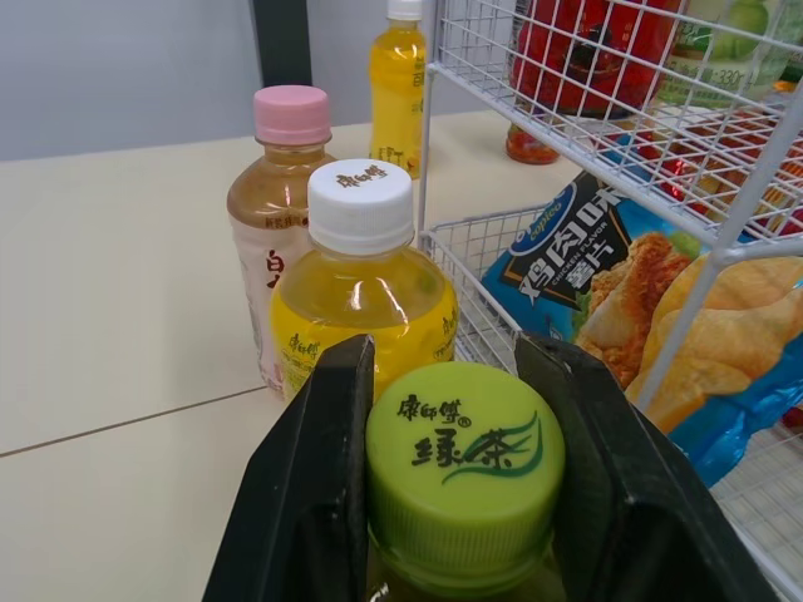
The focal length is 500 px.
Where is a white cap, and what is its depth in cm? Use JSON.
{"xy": [360, 197], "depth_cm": 13.1}
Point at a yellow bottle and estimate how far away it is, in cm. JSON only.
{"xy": [360, 282], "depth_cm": 14.2}
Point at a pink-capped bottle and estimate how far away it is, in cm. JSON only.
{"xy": [266, 203], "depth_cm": 20.2}
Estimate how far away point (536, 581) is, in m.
0.072
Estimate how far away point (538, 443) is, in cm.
7.1
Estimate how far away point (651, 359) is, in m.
0.201
